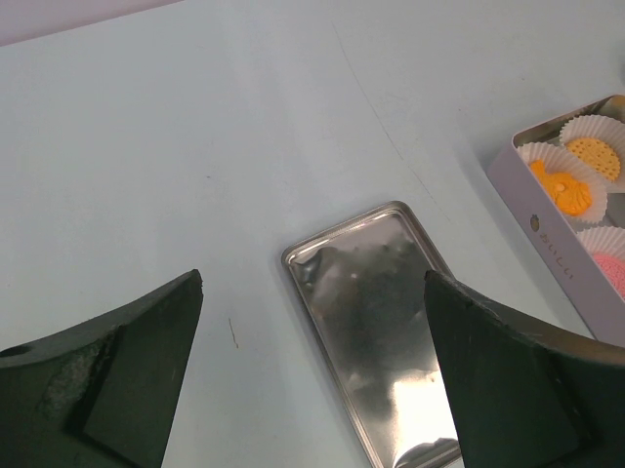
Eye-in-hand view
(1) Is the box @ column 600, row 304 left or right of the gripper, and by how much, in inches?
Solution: right by 8.1 in
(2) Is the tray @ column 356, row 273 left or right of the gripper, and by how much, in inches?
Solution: right by 1.4 in
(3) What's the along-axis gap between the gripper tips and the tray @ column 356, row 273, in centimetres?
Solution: 9.5 cm
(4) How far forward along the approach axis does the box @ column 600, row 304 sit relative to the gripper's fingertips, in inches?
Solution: 2.1 in
